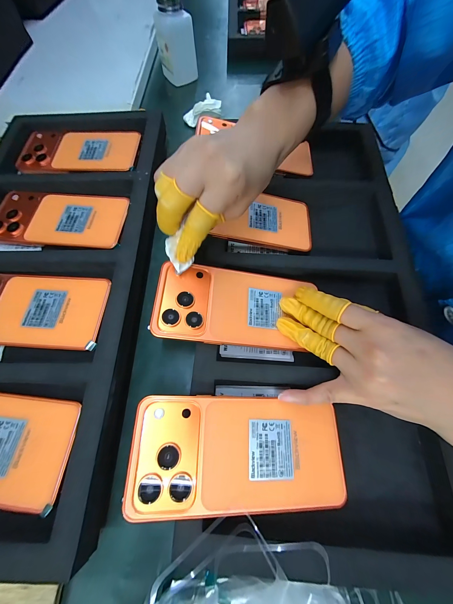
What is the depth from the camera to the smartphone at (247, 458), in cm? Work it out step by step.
Edges: (127, 465), (342, 464)
True size across the line of sight ~ 16.3 cm
Size in pixels = sqrt((342 - 127)**2 + (465 - 464)**2) = 215 px
Focal length ~ 220 px
Depth = focal length * true size / size in pixels = 220 * 16.3 / 215 = 16.7 cm
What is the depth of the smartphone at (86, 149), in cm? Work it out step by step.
Edges: (20, 152), (137, 152)
True size across the line of sight ~ 15.8 cm
Size in pixels = 137 - 20 = 117 px
Depth = focal length * true size / size in pixels = 220 * 15.8 / 117 = 29.7 cm
